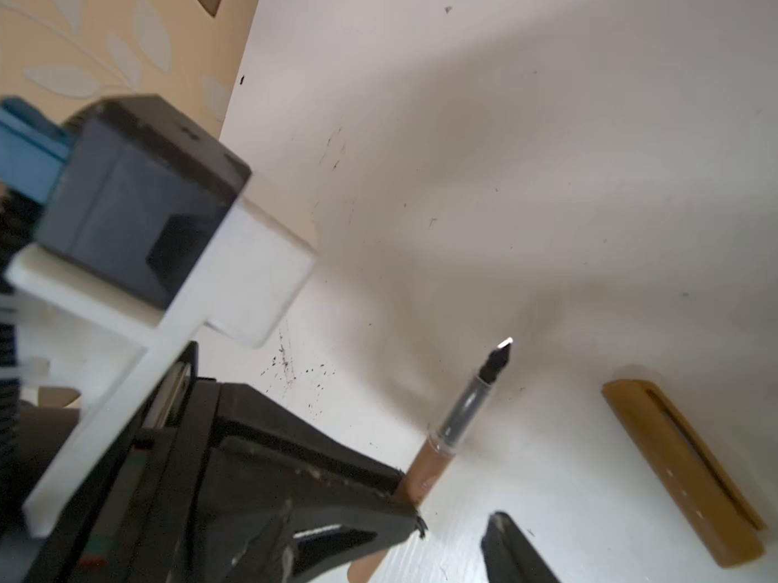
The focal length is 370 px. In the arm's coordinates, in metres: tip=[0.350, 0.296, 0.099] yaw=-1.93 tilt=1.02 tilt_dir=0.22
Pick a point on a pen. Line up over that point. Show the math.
Pen: at (454, 425)
Going straight down, the gripper lands at: (525, 502)
Offset right in the picture ≈ -0.005 m
Offset up in the picture ≈ 0.028 m
Picture right, in the arm's axes = (cos(yaw), sin(yaw)) = (cos(-1.93), sin(-1.93)) = (-0.352, -0.936)
Picture up, in the arm's axes = (-sin(yaw), cos(yaw)) = (0.936, -0.352)
Move = offset right · picture right + offset up · picture up = -0.005 · (-0.352, -0.936) + 0.028 · (0.936, -0.352) = (0.028, -0.005) m
Target = tip + move = (0.350, 0.296) + (0.028, -0.005) = (0.378, 0.291) m
Length of the move = √(0.028² + (-0.005)²) = 0.028 m
Lined up to begin with (within 0.02 m)? 0.028 ≥ 0.02, so no
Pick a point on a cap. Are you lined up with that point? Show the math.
Cap: at (682, 471)
Going straight down, the gripper lands at: (525, 502)
Offset right in the picture ≈ 0.057 m
Offset up in the picture ≈ 0.012 m
Picture right, in the arm's axes = (cos(yaw), sin(yaw)) = (cos(-1.93), sin(-1.93)) = (-0.352, -0.936)
Picture up, in the arm's axes = (-sin(yaw), cos(yaw)) = (0.936, -0.352)
Move = offset right · picture right + offset up · picture up = 0.057 · (-0.352, -0.936) + 0.012 · (0.936, -0.352) = (-0.009, -0.058) m
Target = tip + move = (0.350, 0.296) + (-0.009, -0.058) = (0.341, 0.238) m
Length of the move = √((-0.009)² + (-0.058)²) = 0.059 m
Lined up (within 0.02 m)? 0.059 ≥ 0.02, so no
